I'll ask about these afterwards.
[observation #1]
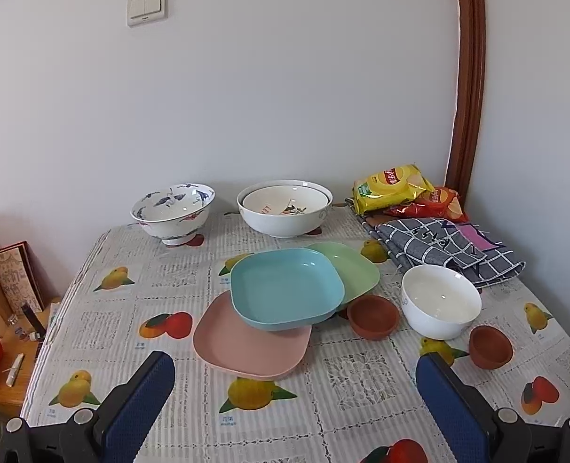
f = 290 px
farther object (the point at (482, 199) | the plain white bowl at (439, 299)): The point at (482, 199).
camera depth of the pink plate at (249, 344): 0.344 meters.
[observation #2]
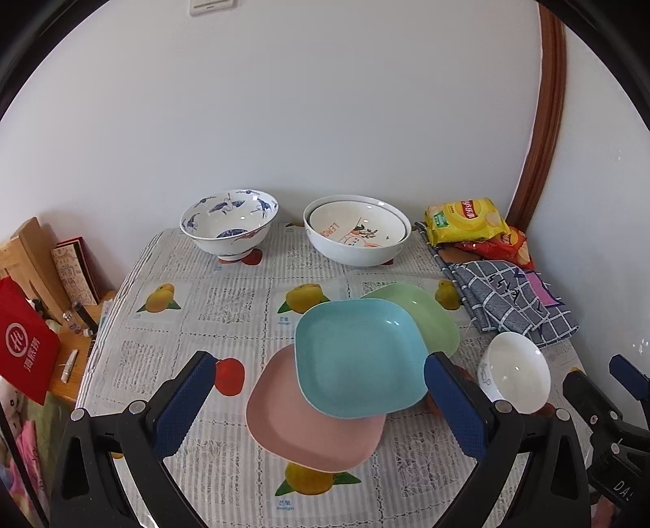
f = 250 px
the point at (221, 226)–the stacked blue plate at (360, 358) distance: 0.373 meters.
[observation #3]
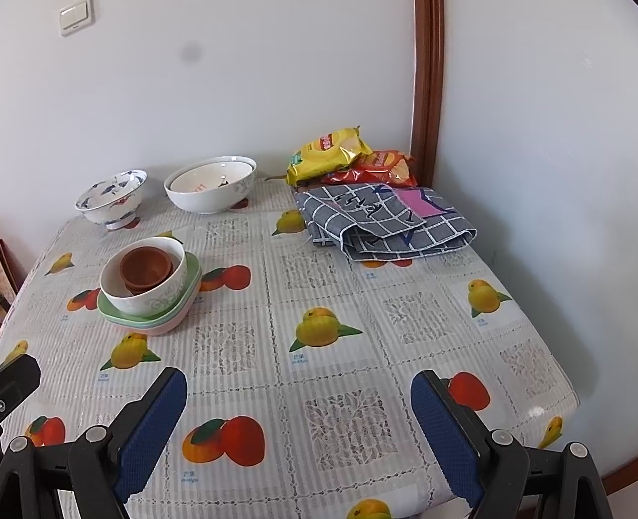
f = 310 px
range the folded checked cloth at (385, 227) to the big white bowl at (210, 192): 0.309 meters.
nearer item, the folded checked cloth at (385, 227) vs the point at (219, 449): The point at (219, 449).
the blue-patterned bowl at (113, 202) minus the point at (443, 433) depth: 0.410 meters.
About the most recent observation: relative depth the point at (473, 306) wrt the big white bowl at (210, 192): -0.132 meters.
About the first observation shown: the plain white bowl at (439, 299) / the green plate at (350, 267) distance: 0.161 meters.
